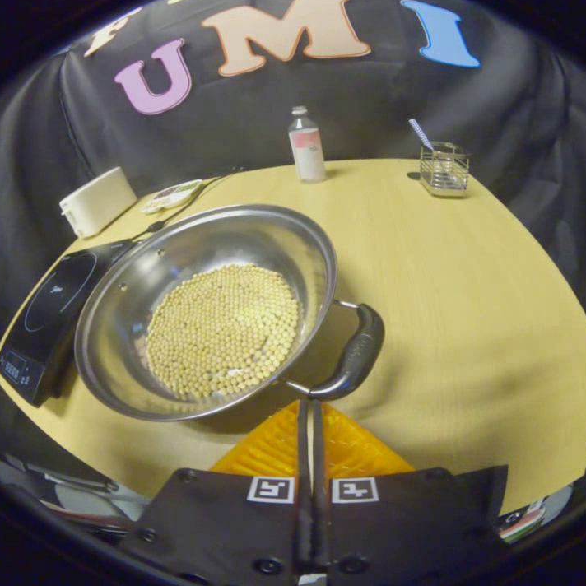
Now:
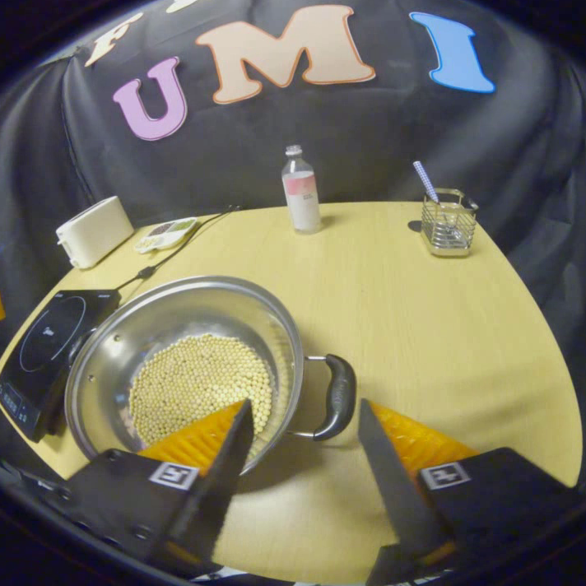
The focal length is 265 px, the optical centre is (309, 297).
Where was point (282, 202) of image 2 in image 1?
[287, 158]
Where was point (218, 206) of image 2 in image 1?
[221, 170]
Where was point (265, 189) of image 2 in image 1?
[267, 153]
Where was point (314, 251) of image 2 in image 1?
[322, 196]
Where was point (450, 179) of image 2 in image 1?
[443, 138]
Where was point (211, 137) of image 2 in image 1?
[214, 107]
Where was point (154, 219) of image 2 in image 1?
[156, 187]
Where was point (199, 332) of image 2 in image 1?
[224, 262]
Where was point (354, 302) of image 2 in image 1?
[367, 230]
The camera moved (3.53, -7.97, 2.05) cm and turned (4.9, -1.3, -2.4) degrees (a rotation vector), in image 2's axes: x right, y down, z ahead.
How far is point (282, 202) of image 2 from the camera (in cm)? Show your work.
In image 1: (287, 158)
Lens distortion: too large to triangulate
Depth by eye ≈ 65.8 cm
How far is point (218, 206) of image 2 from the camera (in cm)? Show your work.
In image 1: (221, 170)
Lens distortion: too large to triangulate
Depth by eye ≈ 69.3 cm
